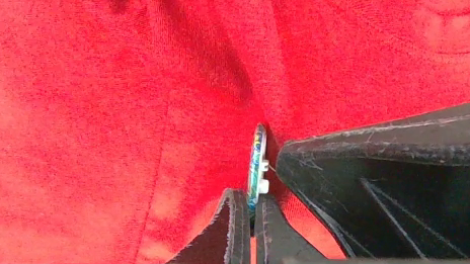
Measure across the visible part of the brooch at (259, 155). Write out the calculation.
Real size: about 2.6 cm
Opposite edges: (257, 203), (261, 125)
Apparent size = sqrt((261 - 257)^2 + (203 - 125)^2) = 78 px
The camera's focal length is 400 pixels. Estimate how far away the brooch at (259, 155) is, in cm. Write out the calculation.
Distance = focal length * real size / apparent size = 400 * 2.6 / 78 = 13.3 cm
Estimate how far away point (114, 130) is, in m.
0.180
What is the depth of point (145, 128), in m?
0.182
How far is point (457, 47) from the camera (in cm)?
20.9
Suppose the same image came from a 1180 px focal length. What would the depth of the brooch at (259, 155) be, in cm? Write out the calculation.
Distance = focal length * real size / apparent size = 1180 * 2.6 / 78 = 39.3 cm
